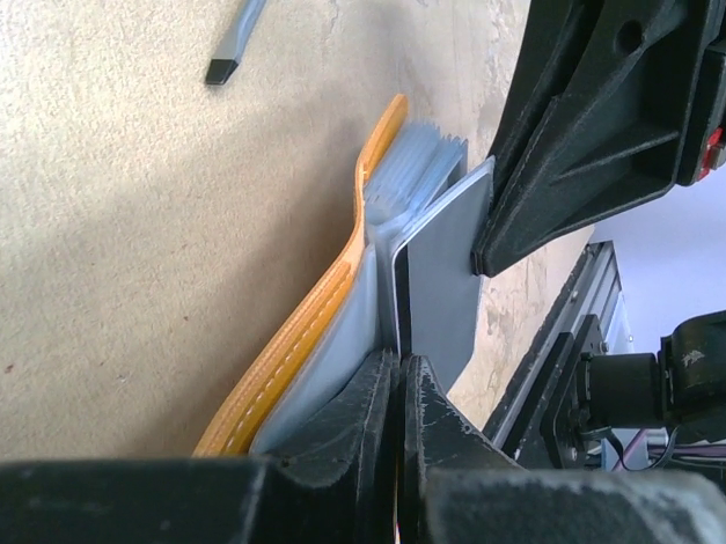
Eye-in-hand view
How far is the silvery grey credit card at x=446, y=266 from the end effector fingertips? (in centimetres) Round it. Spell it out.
Three centimetres
